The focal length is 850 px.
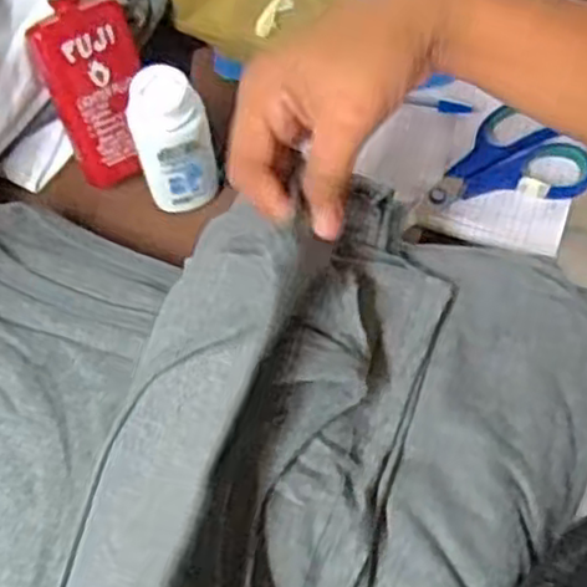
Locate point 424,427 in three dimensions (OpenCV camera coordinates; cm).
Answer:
(6.6, 6.7, 42.4)

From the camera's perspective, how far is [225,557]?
1.209 ft

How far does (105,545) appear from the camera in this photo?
14.41 inches

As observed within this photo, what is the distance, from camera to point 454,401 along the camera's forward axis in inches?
16.91

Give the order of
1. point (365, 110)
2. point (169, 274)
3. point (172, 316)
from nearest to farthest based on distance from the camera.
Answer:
point (365, 110), point (172, 316), point (169, 274)

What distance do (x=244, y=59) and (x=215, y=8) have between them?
42 millimetres

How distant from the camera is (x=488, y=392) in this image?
0.435 m

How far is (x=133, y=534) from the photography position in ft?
1.160

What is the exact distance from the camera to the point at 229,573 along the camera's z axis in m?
0.367

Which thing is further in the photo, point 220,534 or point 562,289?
point 562,289

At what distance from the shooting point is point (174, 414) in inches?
15.02

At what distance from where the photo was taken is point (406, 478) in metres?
0.417

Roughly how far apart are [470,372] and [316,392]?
87mm

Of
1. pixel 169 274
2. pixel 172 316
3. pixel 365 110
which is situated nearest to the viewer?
pixel 365 110

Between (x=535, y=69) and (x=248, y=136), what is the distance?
13.2 centimetres

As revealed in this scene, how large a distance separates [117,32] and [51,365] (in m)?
0.208

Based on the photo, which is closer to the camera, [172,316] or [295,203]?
[295,203]

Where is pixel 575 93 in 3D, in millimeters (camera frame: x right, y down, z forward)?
(126, -89, 390)

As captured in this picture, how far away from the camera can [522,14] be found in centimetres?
37.7

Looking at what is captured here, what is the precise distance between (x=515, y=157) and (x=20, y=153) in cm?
31.6

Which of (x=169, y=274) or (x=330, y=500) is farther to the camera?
(x=169, y=274)

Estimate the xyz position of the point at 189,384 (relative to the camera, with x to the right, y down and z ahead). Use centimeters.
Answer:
(-4.7, 4.2, 38.7)

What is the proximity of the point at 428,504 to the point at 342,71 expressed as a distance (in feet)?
0.685
